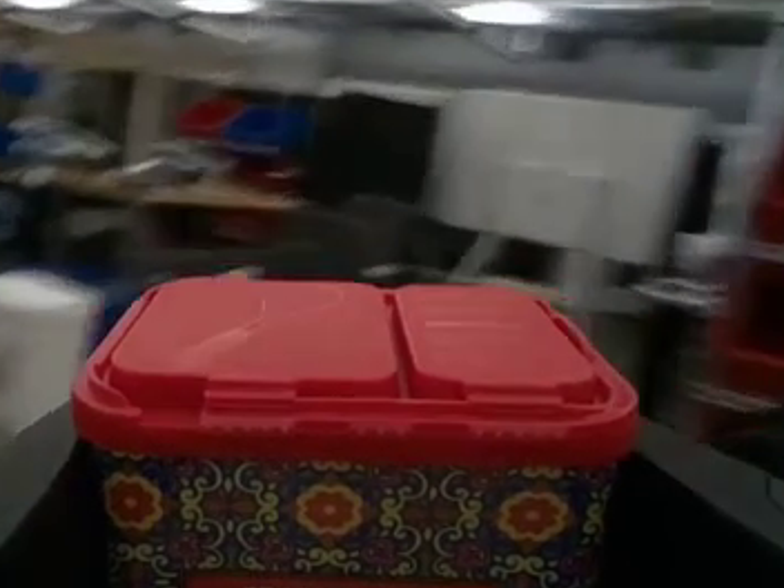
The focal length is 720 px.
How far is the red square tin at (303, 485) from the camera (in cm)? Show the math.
Real size ≈ 5.4 cm
Endpoints: (105, 485), (609, 485)
Apparent size = 609 − 105 = 504 px
Depth = focal length × real size / apparent size = 720 × 5.4 / 504 = 7.7 cm
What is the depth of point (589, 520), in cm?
7.7
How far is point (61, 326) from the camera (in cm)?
268.8
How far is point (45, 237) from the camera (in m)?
3.709
